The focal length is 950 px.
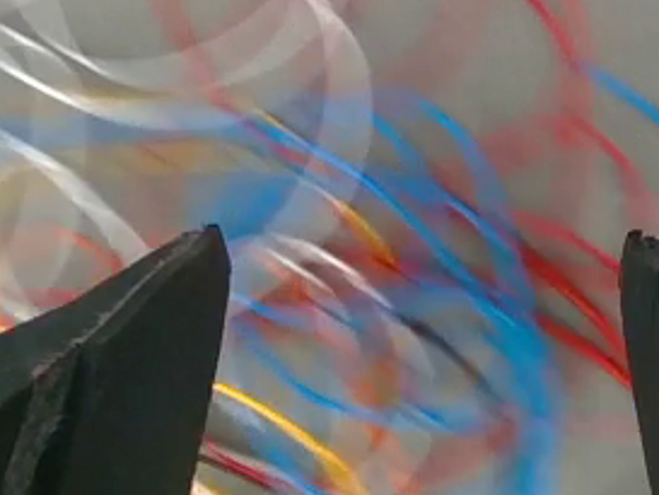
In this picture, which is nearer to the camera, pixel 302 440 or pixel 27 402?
pixel 27 402

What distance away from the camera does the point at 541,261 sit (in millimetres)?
255

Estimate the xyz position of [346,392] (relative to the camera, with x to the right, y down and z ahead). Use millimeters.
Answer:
(5, 40, 273)

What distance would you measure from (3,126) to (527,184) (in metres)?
0.167

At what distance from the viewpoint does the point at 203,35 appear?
0.286 meters

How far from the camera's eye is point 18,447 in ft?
0.275

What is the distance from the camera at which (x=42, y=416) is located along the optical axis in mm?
88

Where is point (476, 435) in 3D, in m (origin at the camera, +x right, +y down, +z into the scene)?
(0.041, 0.051, 0.261)

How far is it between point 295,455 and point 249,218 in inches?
2.70

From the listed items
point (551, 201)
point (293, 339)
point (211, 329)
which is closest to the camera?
point (211, 329)

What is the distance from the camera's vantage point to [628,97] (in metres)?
0.247

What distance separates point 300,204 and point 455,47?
0.207 ft

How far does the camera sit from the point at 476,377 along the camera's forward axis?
26.1 centimetres

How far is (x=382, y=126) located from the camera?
0.882ft

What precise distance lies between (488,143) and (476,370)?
0.062 m

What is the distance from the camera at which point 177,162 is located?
0.289 m

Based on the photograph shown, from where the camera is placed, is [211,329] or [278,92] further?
[278,92]

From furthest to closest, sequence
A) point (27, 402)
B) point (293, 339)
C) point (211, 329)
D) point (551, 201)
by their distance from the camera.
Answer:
point (293, 339)
point (551, 201)
point (211, 329)
point (27, 402)

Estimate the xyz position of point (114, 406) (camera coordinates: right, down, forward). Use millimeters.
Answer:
(-22, 17, 106)

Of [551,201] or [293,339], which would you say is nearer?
[551,201]

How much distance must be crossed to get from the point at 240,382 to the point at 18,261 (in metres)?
0.082

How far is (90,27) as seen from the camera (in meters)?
0.299
